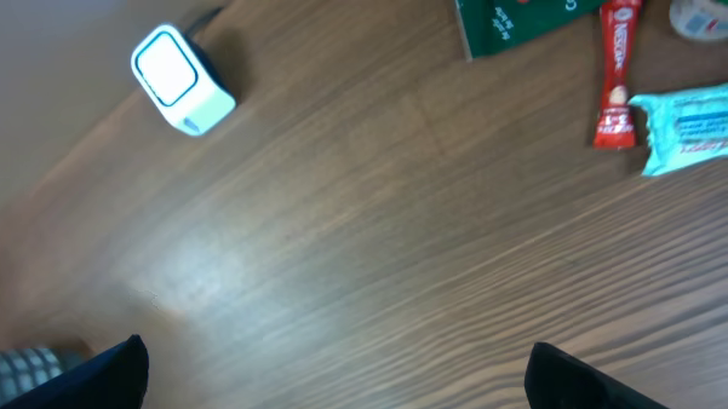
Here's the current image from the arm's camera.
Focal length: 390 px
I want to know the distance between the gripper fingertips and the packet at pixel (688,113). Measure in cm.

roughly 43.0 centimeters

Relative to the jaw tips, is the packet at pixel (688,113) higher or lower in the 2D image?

higher

